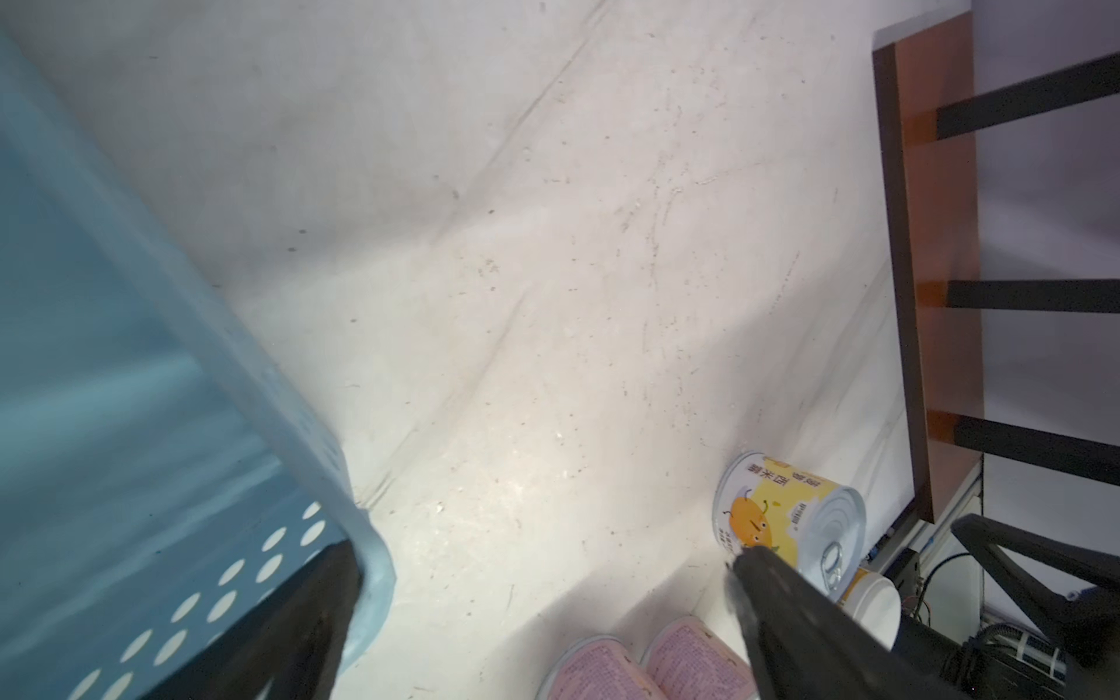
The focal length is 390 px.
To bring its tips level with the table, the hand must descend 10.4 centimeters.
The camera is 18.2 centimeters above the table.
